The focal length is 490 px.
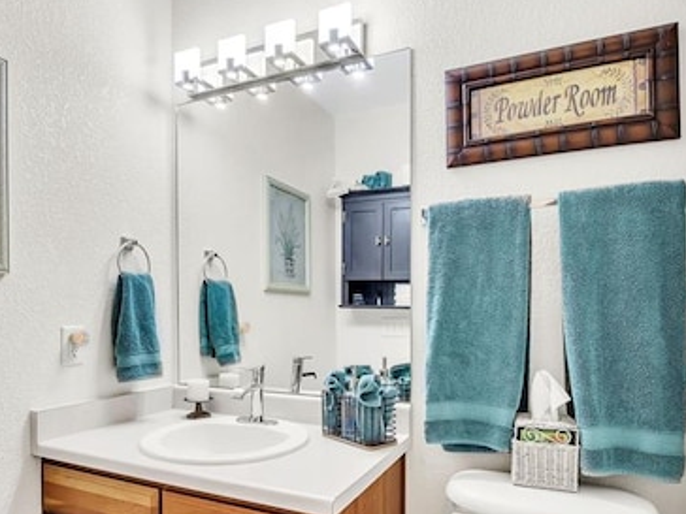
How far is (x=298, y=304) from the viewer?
172 cm

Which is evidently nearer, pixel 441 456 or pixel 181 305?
pixel 441 456

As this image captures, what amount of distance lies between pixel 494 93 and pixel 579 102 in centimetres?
23

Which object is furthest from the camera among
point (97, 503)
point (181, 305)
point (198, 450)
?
point (181, 305)

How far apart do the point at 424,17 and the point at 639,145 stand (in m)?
0.73

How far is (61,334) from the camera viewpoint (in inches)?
58.1

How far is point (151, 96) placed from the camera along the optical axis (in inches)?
74.9

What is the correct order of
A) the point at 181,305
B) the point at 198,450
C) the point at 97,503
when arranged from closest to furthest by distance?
the point at 97,503 < the point at 198,450 < the point at 181,305

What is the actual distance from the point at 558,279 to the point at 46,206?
1.51m

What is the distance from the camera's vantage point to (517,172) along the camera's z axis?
146 centimetres

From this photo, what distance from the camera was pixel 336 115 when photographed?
1694 millimetres

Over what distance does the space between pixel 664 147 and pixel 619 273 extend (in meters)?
0.35

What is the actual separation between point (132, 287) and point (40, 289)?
0.29m

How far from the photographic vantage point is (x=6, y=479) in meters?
1.28

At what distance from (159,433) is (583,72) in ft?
5.15

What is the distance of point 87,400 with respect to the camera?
152 cm

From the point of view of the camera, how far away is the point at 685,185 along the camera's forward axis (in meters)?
1.24

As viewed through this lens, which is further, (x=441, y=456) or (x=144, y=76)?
(x=144, y=76)

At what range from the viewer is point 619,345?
4.07 feet

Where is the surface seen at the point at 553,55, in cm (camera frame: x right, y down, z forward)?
(57, -54, 144)

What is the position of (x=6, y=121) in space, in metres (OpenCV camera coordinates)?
(-0.94, -0.37, 1.38)

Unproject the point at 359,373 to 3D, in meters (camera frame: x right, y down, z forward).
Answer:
(0.05, 0.37, 1.51)

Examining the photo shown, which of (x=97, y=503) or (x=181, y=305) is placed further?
(x=181, y=305)
